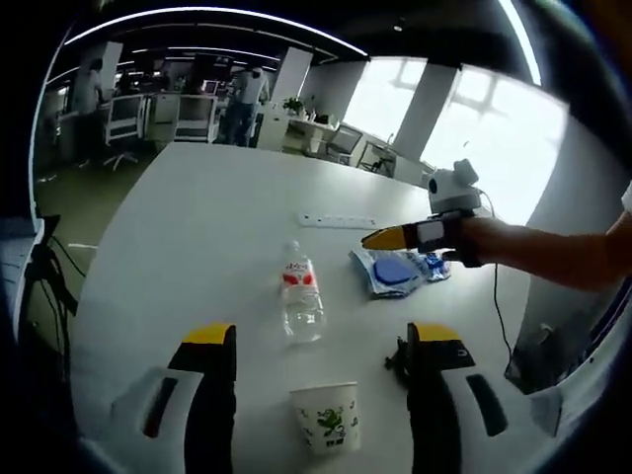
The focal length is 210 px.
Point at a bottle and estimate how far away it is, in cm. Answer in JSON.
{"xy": [303, 315], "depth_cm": 26.0}
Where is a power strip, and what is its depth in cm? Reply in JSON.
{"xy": [308, 219], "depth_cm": 51.7}
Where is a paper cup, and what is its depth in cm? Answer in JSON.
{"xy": [328, 414], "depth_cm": 14.1}
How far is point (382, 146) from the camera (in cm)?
293.0
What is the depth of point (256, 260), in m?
0.350
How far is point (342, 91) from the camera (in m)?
4.076
